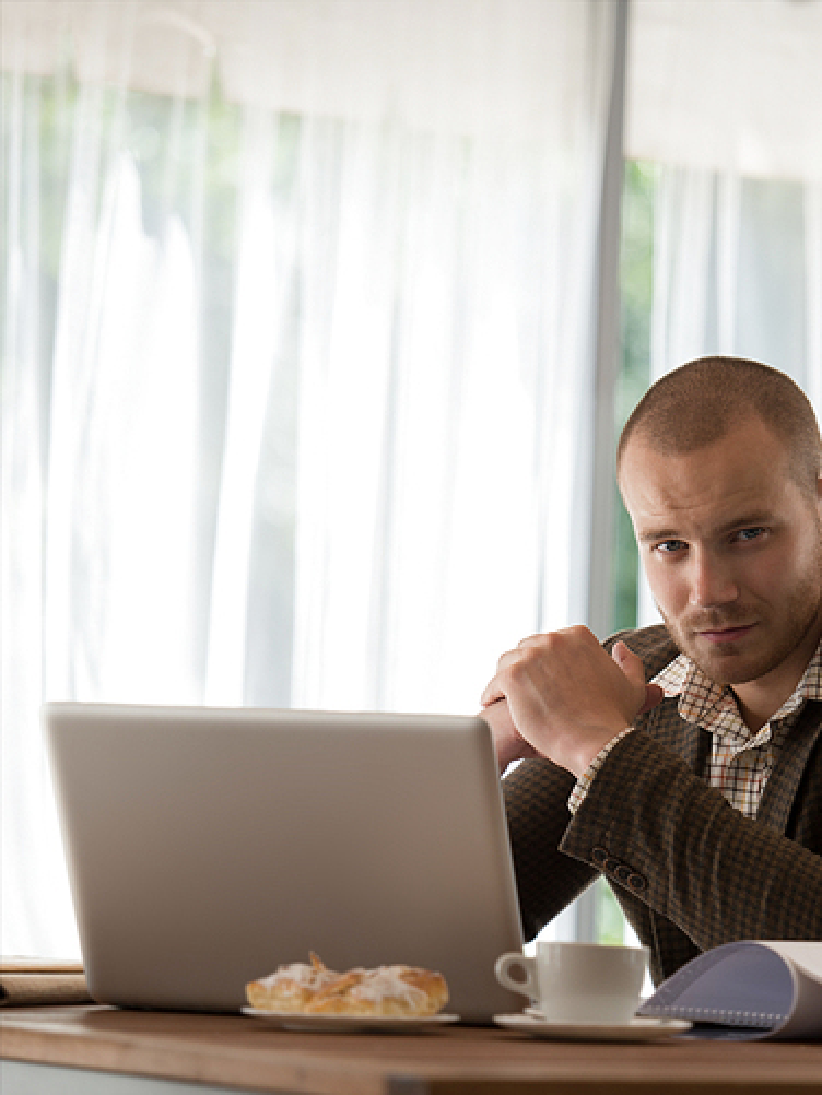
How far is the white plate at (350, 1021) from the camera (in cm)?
334.2
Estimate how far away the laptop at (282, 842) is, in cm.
346.0
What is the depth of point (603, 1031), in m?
3.354
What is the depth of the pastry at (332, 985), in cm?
335.4
